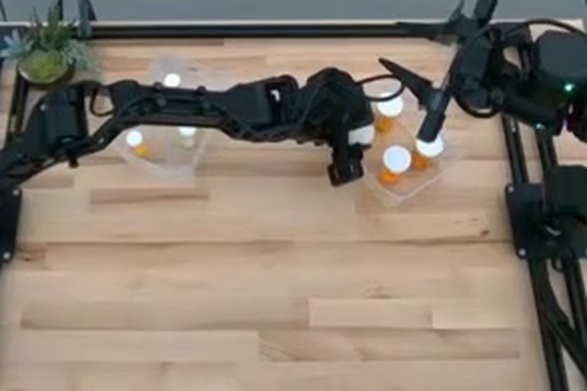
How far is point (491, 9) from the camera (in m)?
0.722
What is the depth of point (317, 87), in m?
0.843
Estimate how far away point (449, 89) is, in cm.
74.3
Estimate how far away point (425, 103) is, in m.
0.738
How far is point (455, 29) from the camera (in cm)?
72.5
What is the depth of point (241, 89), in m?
0.859
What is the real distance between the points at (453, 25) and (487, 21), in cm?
3.8
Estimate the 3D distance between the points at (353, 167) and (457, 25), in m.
0.294
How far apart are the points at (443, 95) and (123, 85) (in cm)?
38.1
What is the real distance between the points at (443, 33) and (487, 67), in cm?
8.3
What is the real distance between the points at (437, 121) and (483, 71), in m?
0.081
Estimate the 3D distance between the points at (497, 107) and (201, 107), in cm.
35.6
